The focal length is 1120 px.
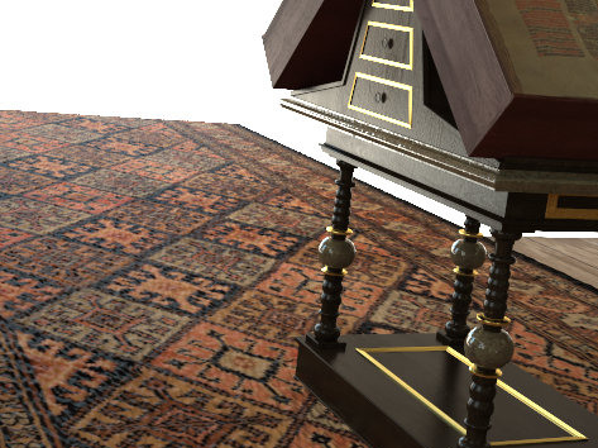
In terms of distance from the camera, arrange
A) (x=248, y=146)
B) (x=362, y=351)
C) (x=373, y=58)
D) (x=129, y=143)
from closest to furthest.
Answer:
(x=373, y=58), (x=362, y=351), (x=129, y=143), (x=248, y=146)

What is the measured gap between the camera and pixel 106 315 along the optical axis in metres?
5.30

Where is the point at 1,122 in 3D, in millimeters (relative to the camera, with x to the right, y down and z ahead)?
(-2873, -986, 10816)

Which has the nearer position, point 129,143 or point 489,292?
point 489,292

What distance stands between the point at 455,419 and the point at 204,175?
5495mm

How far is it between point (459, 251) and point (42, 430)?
190cm

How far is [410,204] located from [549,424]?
16.5 ft

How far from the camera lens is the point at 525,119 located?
3070mm

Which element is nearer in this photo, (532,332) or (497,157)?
(497,157)

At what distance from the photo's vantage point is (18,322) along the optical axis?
507 cm

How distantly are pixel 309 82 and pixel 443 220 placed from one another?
4.14 m

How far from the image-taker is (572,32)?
324 cm

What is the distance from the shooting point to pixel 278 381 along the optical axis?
4.70 m

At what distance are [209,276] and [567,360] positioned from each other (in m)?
1.98

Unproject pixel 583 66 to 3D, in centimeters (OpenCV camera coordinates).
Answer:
(81, -45, 317)

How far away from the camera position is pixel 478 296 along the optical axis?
6.43 metres

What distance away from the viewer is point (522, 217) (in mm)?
3417

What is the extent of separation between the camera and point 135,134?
36.2 ft

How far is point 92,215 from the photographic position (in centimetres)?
731

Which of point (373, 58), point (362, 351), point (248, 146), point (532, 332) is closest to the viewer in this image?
point (373, 58)

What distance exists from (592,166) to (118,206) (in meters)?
4.82

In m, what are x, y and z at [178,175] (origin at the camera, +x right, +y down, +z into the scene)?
(-0.98, -0.40, 9.12)

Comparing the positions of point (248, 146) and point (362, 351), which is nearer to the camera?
point (362, 351)
